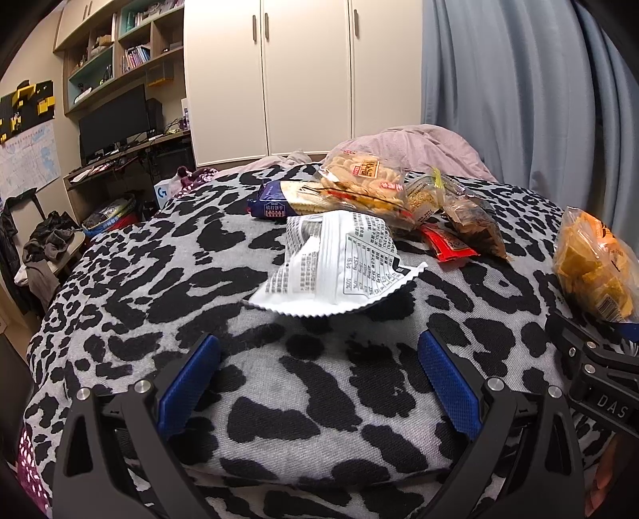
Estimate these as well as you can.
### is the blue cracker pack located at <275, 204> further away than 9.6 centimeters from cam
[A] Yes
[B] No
[A]

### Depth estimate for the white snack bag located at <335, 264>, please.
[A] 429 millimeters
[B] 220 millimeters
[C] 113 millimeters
[C]

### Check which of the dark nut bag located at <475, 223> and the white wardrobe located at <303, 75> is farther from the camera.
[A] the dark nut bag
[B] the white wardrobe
[B]

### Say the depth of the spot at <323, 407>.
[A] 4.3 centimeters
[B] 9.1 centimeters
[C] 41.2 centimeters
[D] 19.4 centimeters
[B]

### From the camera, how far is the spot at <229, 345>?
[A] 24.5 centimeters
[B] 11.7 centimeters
[B]

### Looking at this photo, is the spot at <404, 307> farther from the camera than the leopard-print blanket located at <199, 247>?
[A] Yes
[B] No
[B]

